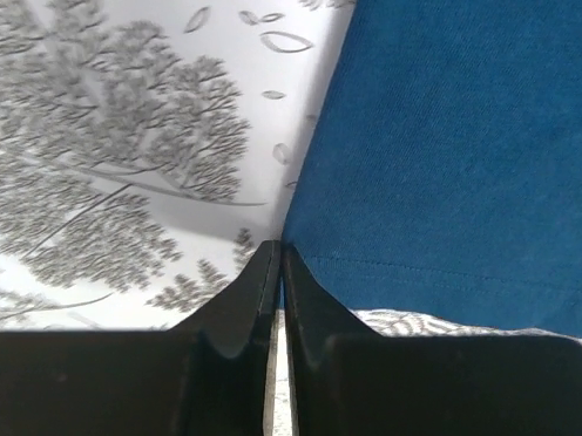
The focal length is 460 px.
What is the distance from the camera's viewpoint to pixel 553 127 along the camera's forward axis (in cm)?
12.3

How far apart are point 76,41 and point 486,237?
13.2 centimetres

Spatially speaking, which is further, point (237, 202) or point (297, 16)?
point (237, 202)

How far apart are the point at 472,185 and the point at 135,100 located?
9.8 cm

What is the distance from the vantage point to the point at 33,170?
0.426 ft

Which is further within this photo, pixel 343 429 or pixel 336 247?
pixel 336 247

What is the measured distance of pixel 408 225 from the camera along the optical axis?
147 millimetres

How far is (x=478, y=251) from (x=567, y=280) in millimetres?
41

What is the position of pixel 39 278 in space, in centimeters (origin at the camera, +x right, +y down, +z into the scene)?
(-8.9, 2.1, 16.2)

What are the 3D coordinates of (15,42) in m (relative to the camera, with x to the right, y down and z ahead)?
(-0.065, -0.041, 0.104)

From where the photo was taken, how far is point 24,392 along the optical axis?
3.1 centimetres

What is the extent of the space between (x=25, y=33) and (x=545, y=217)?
154 mm

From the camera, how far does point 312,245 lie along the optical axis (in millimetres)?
152

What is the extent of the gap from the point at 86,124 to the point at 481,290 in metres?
0.142

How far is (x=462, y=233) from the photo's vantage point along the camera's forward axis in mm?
150

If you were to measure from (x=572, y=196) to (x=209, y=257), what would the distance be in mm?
116

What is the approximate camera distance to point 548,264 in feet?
0.528

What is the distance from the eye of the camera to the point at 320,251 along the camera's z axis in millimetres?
154

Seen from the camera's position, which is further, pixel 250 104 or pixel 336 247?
pixel 336 247

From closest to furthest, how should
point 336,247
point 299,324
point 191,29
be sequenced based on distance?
point 299,324 → point 191,29 → point 336,247

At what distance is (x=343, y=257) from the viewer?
156 millimetres

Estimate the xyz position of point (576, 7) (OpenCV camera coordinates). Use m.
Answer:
(0.064, -0.047, 0.101)

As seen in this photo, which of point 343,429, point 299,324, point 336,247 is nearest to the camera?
point 343,429
